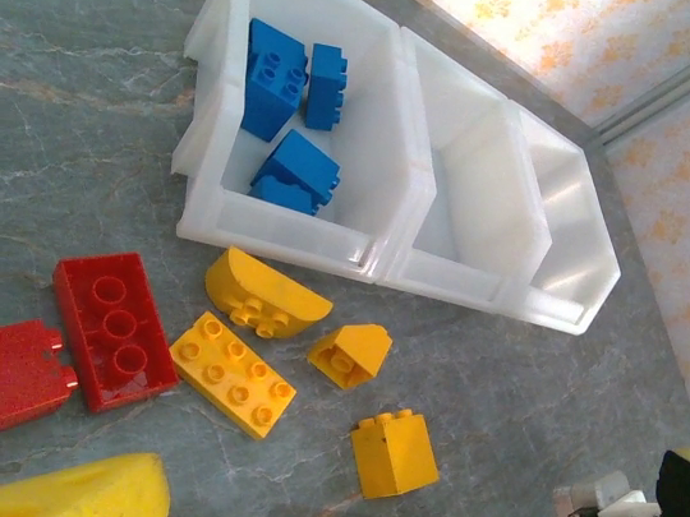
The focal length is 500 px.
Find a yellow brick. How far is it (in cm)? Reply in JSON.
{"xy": [214, 360], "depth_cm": 24.7}
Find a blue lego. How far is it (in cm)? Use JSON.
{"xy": [327, 79], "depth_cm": 32.7}
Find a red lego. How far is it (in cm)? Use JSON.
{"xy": [118, 341], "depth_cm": 21.1}
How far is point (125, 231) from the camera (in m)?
0.251
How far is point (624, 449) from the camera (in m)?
0.492
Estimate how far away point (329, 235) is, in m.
0.284
